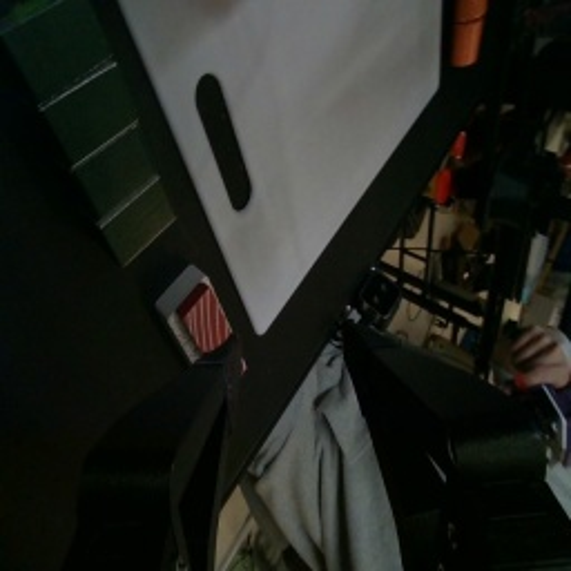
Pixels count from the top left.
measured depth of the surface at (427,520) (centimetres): 9.9
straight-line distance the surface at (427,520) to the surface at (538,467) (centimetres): 3.7
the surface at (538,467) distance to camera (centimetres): 7.2
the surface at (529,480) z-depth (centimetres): 7.2
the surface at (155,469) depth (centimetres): 7.0
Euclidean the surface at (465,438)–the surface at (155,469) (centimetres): 6.4
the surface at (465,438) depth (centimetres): 7.2
